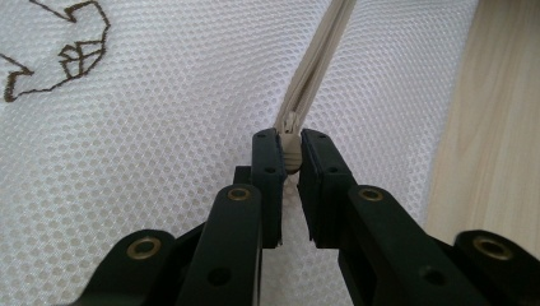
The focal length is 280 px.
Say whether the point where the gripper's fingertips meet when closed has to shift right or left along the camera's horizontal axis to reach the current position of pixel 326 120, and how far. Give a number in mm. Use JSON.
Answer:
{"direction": "right", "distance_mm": 20}

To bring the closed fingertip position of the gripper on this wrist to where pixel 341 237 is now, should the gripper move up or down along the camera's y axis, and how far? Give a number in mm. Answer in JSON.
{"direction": "down", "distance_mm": 23}

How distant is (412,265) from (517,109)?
18.6 cm

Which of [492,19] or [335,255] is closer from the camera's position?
[335,255]

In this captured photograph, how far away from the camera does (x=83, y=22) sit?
142mm

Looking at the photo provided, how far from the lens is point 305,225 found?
12.0cm

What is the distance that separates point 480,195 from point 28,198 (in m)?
0.222

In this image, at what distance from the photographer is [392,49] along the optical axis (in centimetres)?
17.0

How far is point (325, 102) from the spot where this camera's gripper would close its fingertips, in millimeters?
52

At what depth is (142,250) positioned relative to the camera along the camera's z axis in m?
0.061

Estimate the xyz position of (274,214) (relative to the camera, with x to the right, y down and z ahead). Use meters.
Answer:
(0.001, 0.018, 0.080)

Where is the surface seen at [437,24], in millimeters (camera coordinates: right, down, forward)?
(112, -86, 183)

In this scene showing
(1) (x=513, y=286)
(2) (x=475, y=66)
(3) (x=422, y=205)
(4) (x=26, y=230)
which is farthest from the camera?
(2) (x=475, y=66)

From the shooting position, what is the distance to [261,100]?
145 mm

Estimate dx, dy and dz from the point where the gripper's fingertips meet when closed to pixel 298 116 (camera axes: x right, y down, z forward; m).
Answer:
(0.003, -0.019, 0.016)

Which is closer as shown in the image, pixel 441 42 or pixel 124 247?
pixel 124 247

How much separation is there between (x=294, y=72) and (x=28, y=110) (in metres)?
0.129

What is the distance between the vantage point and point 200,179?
129 mm

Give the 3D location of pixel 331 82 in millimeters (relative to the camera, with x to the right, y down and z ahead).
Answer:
(34, -40, 155)

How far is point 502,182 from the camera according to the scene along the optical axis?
0.513 ft

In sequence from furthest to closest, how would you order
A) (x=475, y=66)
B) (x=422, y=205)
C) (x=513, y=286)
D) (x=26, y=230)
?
(x=475, y=66) → (x=422, y=205) → (x=26, y=230) → (x=513, y=286)

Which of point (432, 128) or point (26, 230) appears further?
point (432, 128)

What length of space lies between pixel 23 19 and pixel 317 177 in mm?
165

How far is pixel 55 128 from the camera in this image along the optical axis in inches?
4.92

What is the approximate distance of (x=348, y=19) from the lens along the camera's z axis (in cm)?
17.0

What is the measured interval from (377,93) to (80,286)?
0.170 metres

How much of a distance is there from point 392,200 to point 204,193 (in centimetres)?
8.4
